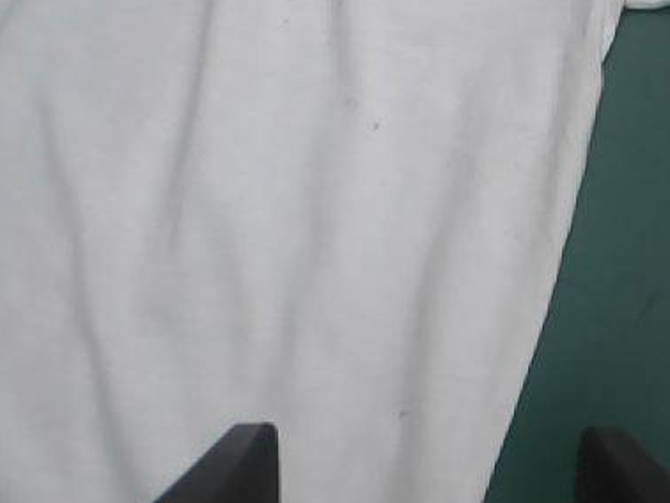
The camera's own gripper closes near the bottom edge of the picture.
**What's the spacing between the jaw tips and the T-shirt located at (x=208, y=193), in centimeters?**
24.0

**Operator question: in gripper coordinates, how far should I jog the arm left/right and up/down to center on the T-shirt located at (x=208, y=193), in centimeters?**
left 8.3 and down 2.4

